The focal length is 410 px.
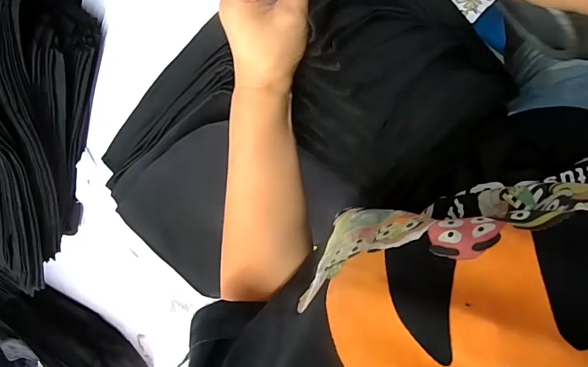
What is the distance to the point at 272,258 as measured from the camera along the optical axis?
1.086 feet

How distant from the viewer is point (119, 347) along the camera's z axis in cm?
110.3

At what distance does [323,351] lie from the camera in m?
0.172

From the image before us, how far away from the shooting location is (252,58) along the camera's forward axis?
31.1 cm

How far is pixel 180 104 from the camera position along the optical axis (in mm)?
433

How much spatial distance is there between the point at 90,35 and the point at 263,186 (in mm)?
336

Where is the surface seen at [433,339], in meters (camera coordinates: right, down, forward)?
(0.053, 0.061, 0.145)

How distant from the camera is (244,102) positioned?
1.084 ft

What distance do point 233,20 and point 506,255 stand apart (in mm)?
255

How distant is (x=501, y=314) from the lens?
0.132 metres

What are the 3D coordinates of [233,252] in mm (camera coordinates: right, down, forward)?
(-52, 59, 347)

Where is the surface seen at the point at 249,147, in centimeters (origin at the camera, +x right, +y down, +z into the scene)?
(-3.7, -2.9, 33.4)

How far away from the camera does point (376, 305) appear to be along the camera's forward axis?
6.33 inches

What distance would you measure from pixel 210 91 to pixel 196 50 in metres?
0.048

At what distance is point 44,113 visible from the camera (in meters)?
0.476
